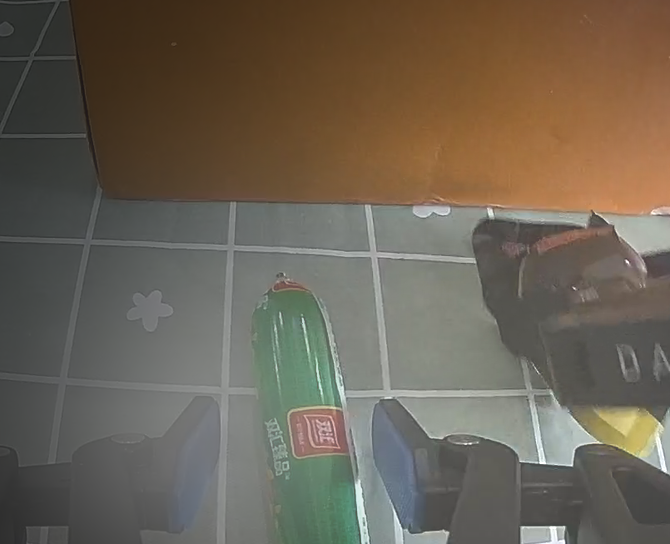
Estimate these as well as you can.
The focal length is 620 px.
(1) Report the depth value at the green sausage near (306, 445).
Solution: 14.0 cm
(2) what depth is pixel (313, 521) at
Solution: 13.2 cm
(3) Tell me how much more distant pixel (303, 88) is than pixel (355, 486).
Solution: 3.0 cm
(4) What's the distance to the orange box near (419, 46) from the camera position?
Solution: 16.2 cm
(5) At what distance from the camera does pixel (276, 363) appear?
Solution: 15.1 cm
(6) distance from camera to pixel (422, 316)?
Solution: 19.8 cm
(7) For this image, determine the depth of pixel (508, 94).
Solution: 18.0 cm
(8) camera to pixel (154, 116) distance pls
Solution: 17.3 cm
